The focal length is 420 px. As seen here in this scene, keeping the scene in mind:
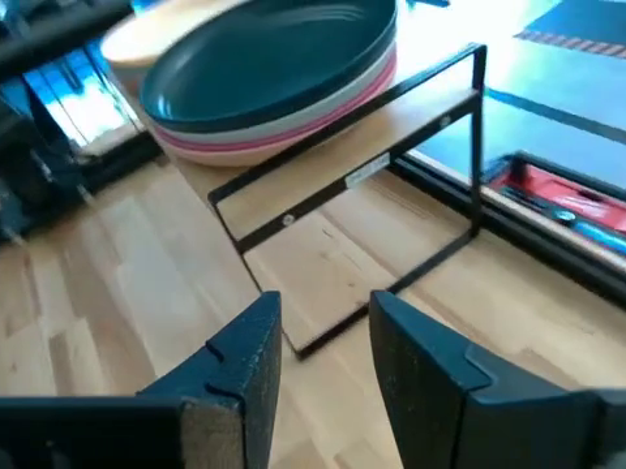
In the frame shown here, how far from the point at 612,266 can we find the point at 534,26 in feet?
8.475

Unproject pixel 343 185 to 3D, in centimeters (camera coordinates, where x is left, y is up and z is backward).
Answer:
(-1.9, 3.1, -27.3)

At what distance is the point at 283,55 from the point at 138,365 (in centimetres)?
30.1

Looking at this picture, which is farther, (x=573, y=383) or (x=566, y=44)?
(x=566, y=44)

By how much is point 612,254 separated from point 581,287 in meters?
0.033

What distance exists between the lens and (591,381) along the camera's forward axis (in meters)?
0.293

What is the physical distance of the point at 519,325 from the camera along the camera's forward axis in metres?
0.333

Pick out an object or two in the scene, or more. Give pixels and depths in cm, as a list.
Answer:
- shelf (416, 136): 28.6 cm
- dark green plate (269, 59): 34.2 cm

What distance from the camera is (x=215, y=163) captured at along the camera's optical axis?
28.1 centimetres

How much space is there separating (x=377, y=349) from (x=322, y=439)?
240 mm

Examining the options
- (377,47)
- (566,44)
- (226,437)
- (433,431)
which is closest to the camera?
(226,437)

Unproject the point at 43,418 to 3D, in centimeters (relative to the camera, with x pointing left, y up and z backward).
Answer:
(2.2, -1.5, -3.4)

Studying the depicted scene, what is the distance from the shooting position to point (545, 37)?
230.4cm

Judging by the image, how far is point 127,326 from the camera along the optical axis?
41.6cm

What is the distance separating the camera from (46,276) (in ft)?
1.632

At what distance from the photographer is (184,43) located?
0.355m

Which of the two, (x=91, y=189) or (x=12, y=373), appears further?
(x=91, y=189)

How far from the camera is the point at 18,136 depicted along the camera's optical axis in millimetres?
503
